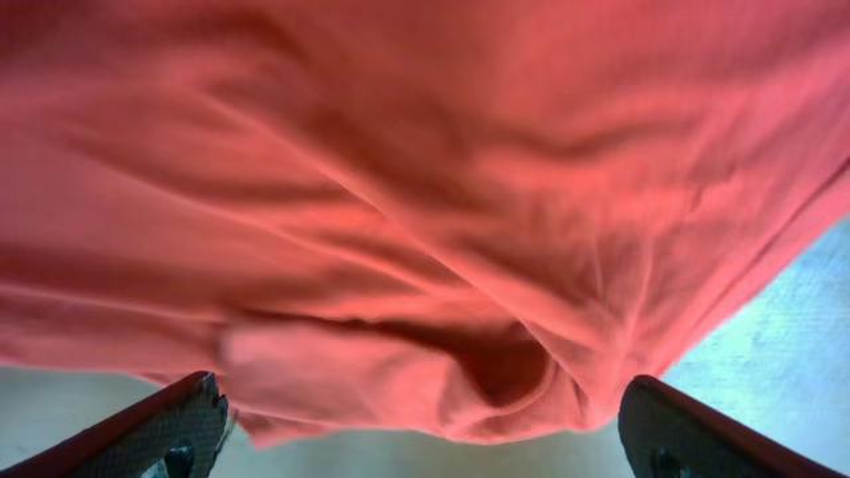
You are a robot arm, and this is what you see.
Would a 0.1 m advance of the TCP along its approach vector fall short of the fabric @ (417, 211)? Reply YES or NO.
NO

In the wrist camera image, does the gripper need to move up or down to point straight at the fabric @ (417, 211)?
up

